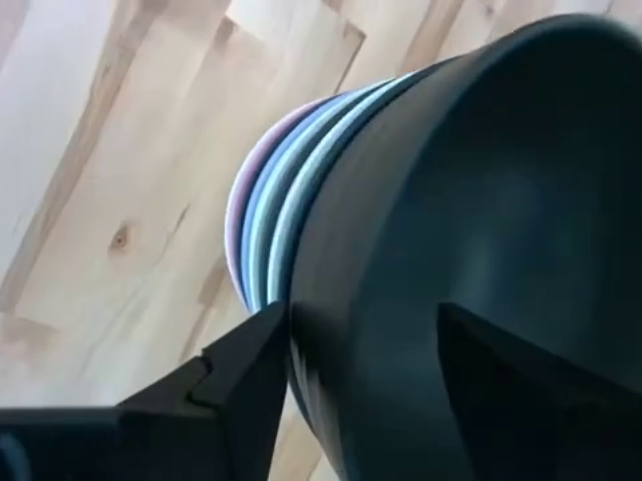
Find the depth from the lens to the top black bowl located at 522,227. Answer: 0.174 metres.
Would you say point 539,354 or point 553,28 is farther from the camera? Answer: Point 553,28.
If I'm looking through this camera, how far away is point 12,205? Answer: 0.251 metres.
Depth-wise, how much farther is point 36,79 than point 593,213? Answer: 0.072 metres.
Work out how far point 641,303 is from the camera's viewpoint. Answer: 0.168 metres.
